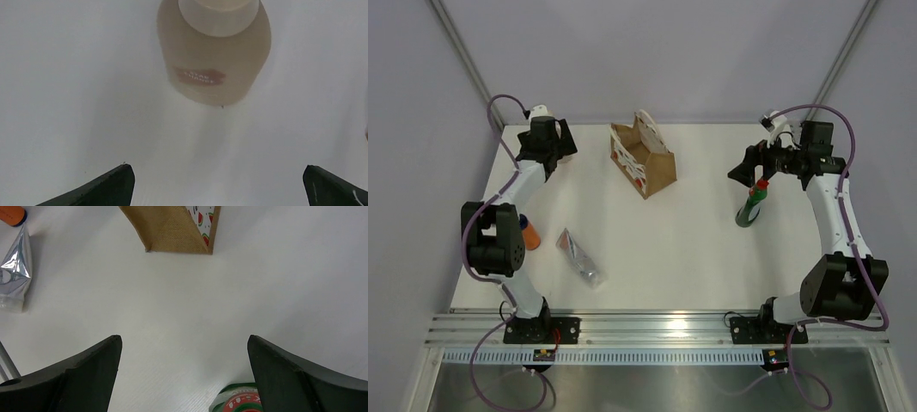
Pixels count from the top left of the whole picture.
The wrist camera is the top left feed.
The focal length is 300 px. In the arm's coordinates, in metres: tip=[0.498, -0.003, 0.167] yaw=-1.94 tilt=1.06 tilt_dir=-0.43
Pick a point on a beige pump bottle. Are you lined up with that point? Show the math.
Beige pump bottle: pixel (213, 36)
Spot straight below the gripper: (205, 184)
Error right in the picture ≈ -0.004 m
Error up in the picture ≈ 0.082 m
Picture right, in the arm's axes = (cos(yaw), sin(yaw)) = (cos(-1.94), sin(-1.94)) = (-0.361, -0.933)
Picture up, in the arm's axes = (-sin(yaw), cos(yaw)) = (0.933, -0.361)
Move = error right × picture right + error up × picture up = -0.004 × (-0.361, -0.933) + 0.082 × (0.933, -0.361) = (0.078, -0.026) m
Target = tip + move = (0.498, -0.003) + (0.078, -0.026) = (0.576, -0.029) m
Length of the move = √(0.078² + (-0.026)²) = 0.082 m
Lined up (within 0.02 m)? 0.082 ≥ 0.02, so no
